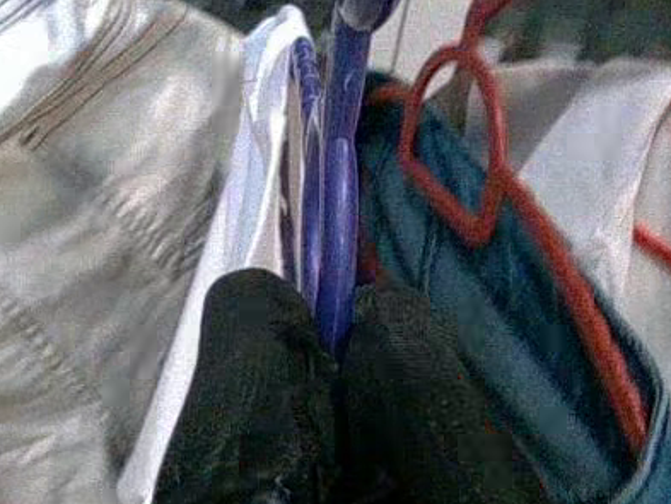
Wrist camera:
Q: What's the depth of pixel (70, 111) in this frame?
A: approx. 0.312 m
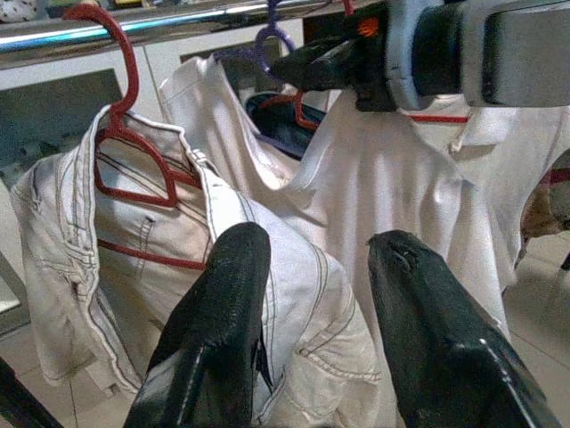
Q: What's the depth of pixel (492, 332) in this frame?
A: approx. 0.060 m
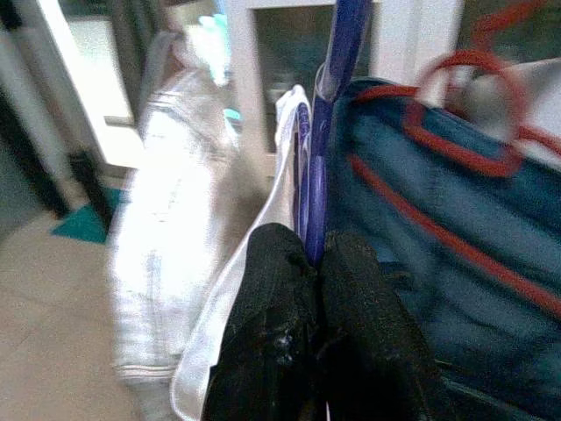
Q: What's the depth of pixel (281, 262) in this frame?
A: approx. 0.073 m
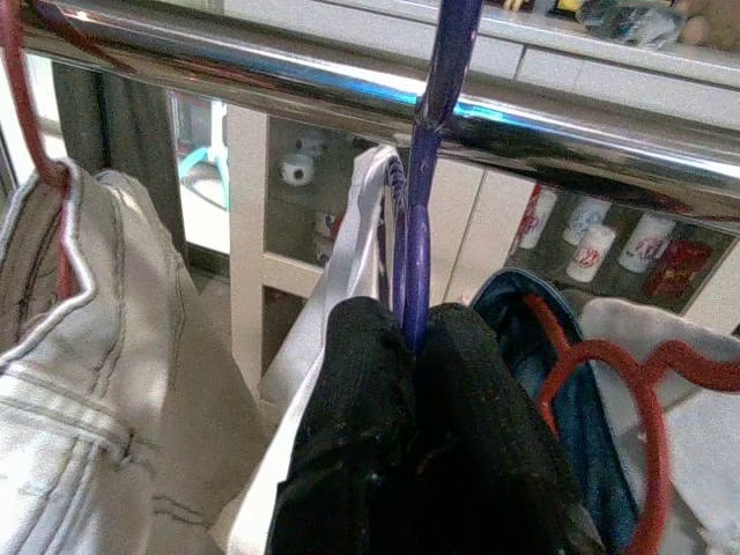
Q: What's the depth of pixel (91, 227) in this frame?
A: approx. 0.160 m
